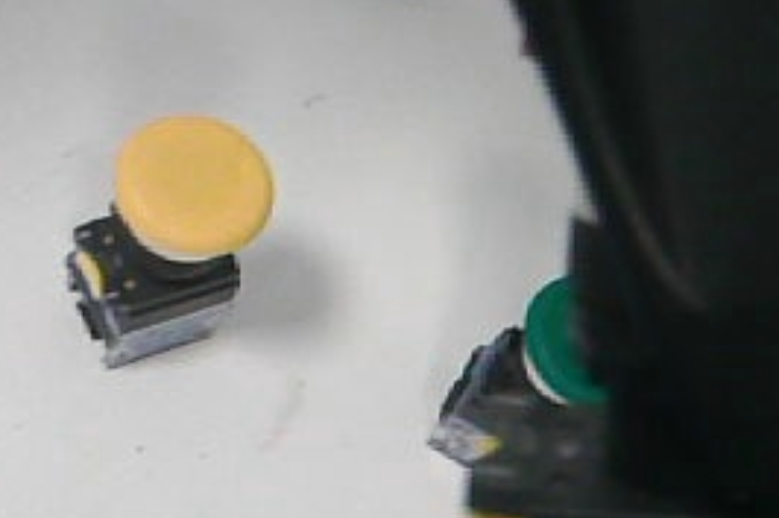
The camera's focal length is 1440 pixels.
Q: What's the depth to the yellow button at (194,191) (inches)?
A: About 13.8 inches.
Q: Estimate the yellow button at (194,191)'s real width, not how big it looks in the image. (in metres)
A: About 0.037 metres.
